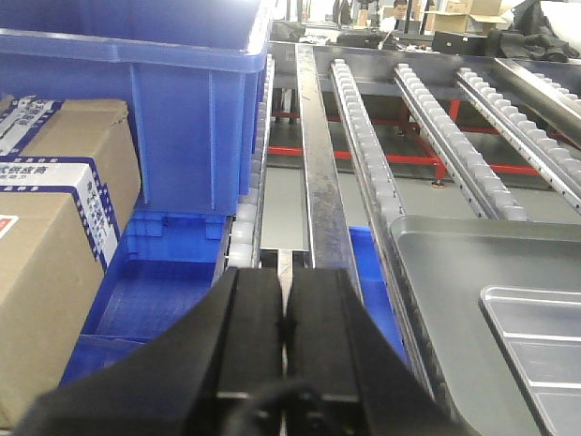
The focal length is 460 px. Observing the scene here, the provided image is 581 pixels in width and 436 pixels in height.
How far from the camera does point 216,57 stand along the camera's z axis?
1.140ft

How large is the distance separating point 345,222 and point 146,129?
0.21 metres

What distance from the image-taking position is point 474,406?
0.31 meters

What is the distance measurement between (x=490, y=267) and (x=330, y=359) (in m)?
0.40

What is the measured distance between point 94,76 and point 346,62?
743 mm

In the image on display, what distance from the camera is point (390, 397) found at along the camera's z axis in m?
0.07

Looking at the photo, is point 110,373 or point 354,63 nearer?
point 110,373

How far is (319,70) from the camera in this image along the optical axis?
999mm

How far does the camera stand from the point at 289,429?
61 mm

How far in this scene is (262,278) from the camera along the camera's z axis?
109 millimetres

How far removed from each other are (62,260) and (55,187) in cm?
4.7

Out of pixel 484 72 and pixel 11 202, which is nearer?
pixel 11 202

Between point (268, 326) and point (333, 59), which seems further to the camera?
point (333, 59)

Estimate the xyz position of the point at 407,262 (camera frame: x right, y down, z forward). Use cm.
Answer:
(10.8, 4.1, 43.5)

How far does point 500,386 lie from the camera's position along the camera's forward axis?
1.060 feet

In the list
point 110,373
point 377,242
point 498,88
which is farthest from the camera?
point 498,88

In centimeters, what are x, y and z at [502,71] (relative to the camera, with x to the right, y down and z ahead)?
(44.3, -30.6, 97.3)

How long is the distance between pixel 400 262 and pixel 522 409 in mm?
161

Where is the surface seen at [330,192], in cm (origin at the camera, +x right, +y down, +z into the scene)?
(4.5, -2.9, 51.8)

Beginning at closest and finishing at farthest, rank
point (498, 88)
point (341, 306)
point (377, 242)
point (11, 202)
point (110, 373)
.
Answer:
1. point (110, 373)
2. point (341, 306)
3. point (11, 202)
4. point (377, 242)
5. point (498, 88)

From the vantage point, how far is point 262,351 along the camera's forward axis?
81mm

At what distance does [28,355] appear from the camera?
255 mm

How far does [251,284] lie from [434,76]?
1.03m
